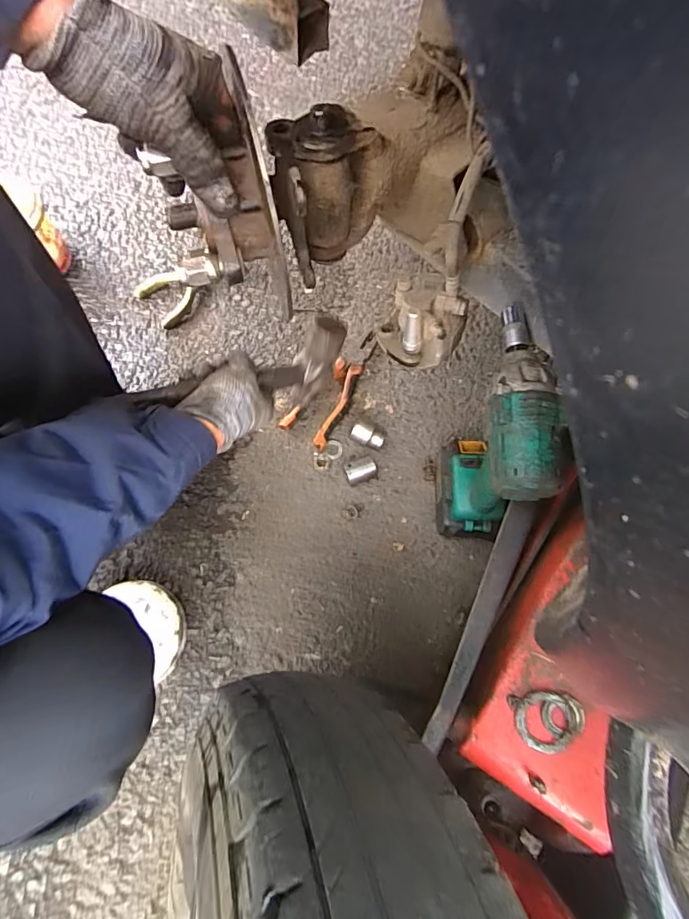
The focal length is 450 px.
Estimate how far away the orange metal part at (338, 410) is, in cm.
61.9
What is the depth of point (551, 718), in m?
0.354
